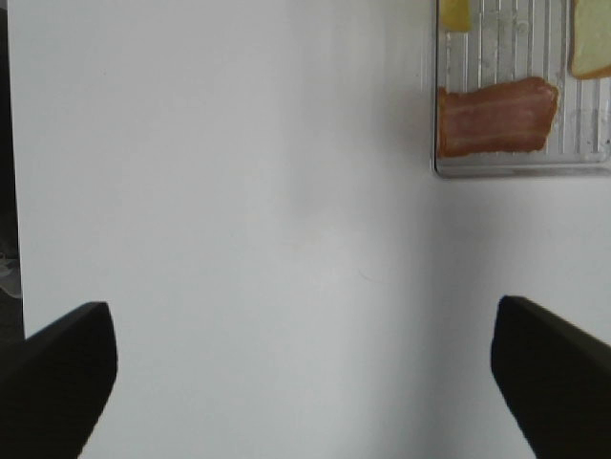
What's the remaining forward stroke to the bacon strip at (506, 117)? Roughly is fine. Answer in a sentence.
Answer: Projected onto the approach axis, the distance from the fingertips to the bacon strip at (506, 117) comes to 22 cm.
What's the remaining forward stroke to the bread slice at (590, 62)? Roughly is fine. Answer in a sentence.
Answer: Projected onto the approach axis, the distance from the fingertips to the bread slice at (590, 62) comes to 21 cm.
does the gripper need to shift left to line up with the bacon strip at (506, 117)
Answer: No
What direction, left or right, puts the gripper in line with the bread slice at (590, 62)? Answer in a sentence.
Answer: The side of the gripper that the bread slice at (590, 62) is on is the right.
